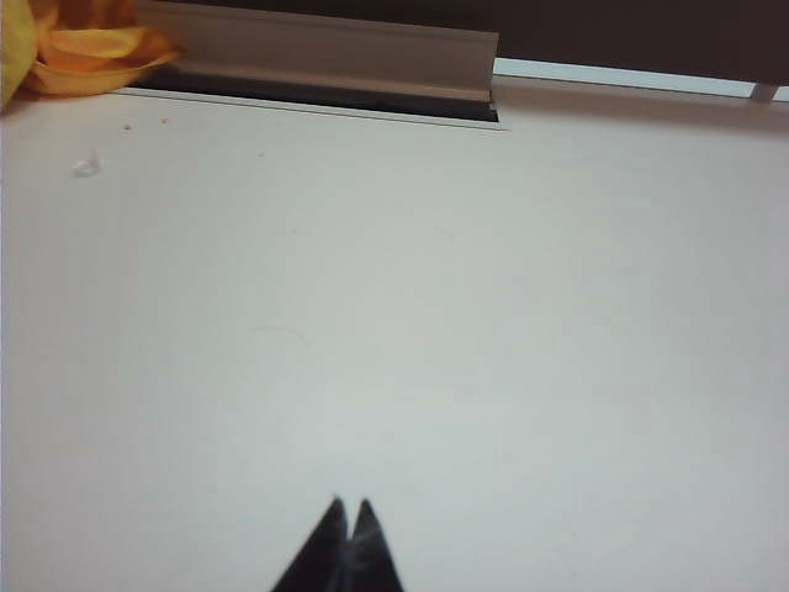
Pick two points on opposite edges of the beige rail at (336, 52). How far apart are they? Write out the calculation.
Actual size ≈ 32.5 cm
Endpoints: (175, 37), (493, 67)
Apparent size = √((493 - 175)² + (67 - 37)²) = 319 px
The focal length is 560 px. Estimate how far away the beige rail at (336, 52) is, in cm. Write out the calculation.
Depth = focal length · actual size / apparent size = 560 · 32.5 / 319 = 57.1 cm
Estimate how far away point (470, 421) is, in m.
0.253
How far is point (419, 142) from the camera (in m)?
0.480
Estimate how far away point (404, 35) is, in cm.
56.5
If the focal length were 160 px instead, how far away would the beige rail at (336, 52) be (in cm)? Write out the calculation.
Depth = focal length · actual size / apparent size = 160 · 32.5 / 319 = 16.3 cm
